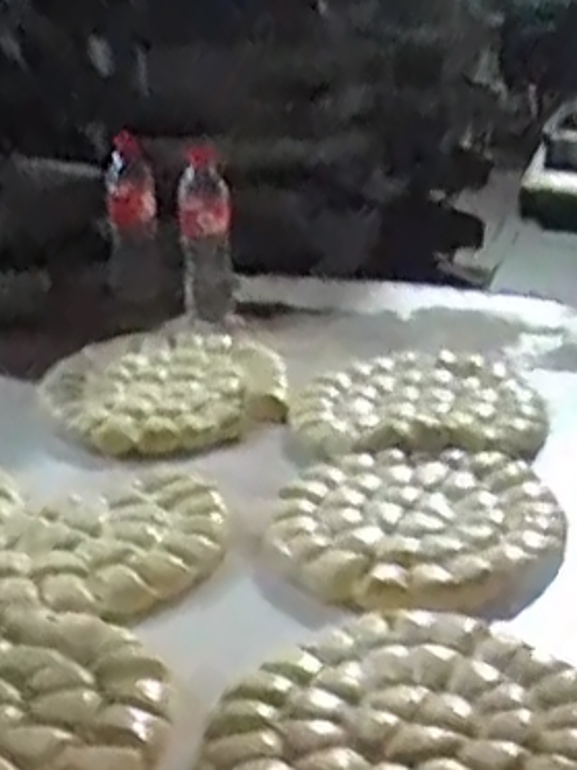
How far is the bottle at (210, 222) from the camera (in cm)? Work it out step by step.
Edges: (200, 142), (210, 322)
Actual span ≈ 24.3 cm
Span in pixels = √((210 − 200)² + (322 − 142)²) = 180 px
Focal length ≈ 1210 px
Depth = focal length × actual span ÷ span in pixels = 1210 × 24.3 ÷ 180 = 163.3 cm
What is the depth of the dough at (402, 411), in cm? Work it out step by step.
Edges: (288, 403), (546, 404)
Actual span ≈ 28.8 cm
Span in pixels = √((546 − 288)² + (404 − 403)²) = 258 px
Depth = focal length × actual span ÷ span in pixels = 1210 × 28.8 ÷ 258 = 135.1 cm
